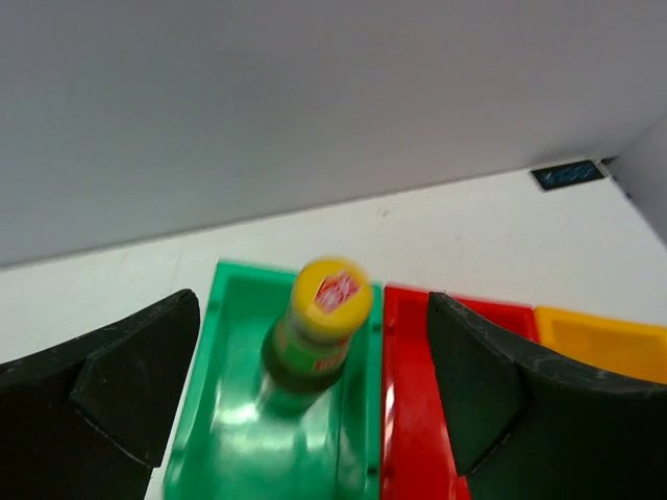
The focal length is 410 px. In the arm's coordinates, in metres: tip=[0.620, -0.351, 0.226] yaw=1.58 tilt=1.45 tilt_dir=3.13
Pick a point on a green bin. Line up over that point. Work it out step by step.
Green bin: at (225, 417)
Spot straight below the gripper: (305, 315)
Error right in the picture ≈ -0.032 m
Error up in the picture ≈ -0.008 m
Picture right, in the arm's axes = (cos(yaw), sin(yaw)) = (cos(1.58), sin(1.58)) = (-0.009, 1.000)
Picture up, in the arm's axes = (-sin(yaw), cos(yaw)) = (-1.000, -0.009)
Move = error right * picture right + error up * picture up = -0.032 * (-0.009, 1.000) + (-0.008) * (-1.000, -0.009) = (0.008, -0.032) m
Goal = tip + move = (0.620, -0.351) + (0.008, -0.032) = (0.628, -0.383) m
Distance to move = sqrt(0.008^2 + (-0.032)^2) = 0.033 m
Lined up before moving (within 0.02 m)? 0.033 >= 0.02, so no
